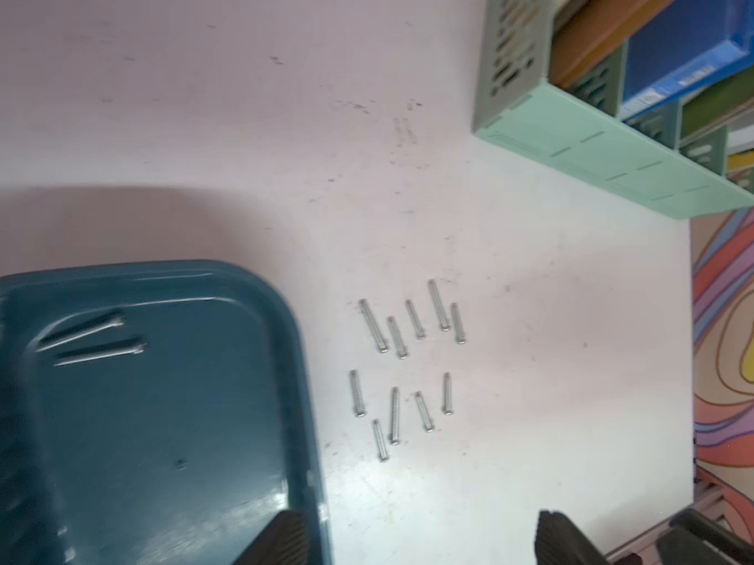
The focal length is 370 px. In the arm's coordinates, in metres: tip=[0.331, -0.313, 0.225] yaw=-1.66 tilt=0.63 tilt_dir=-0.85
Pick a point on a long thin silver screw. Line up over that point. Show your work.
Long thin silver screw: at (362, 303)
Spot straight below the gripper: (303, 396)
Gap right in the picture: about 0.054 m
Gap up in the picture: about 0.059 m
Picture right, in the arm's axes = (cos(yaw), sin(yaw)) = (cos(-1.66), sin(-1.66)) = (-0.089, -0.996)
Picture up, in the arm's axes = (-sin(yaw), cos(yaw)) = (0.996, -0.089)
Move = gap right * picture right + gap up * picture up = 0.054 * (-0.089, -0.996) + 0.059 * (0.996, -0.089) = (0.054, -0.059) m
Goal = tip + move = (0.331, -0.313) + (0.054, -0.059) = (0.385, -0.372) m
Length of the move = sqrt(0.054^2 + (-0.059)^2) = 0.080 m
Lined up before moving (within 0.02 m)? 0.080 >= 0.02, so no
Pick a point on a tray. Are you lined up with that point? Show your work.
Tray: at (105, 475)
Spot straight below the gripper: (303, 396)
Gap right in the picture: about -0.116 m
Gap up in the picture: about -0.042 m
Picture right, in the arm's axes = (cos(yaw), sin(yaw)) = (cos(-1.66), sin(-1.66)) = (-0.089, -0.996)
Picture up, in the arm's axes = (-sin(yaw), cos(yaw)) = (0.996, -0.089)
Move = gap right * picture right + gap up * picture up = -0.116 * (-0.089, -0.996) + (-0.042) * (0.996, -0.089) = (-0.032, 0.119) m
Goal = tip + move = (0.331, -0.313) + (-0.032, 0.119) = (0.299, -0.194) m
Length of the move = sqrt((-0.032)^2 + 0.119^2) = 0.123 m
Lined up (within 0.02 m)? 0.123 >= 0.02, so no
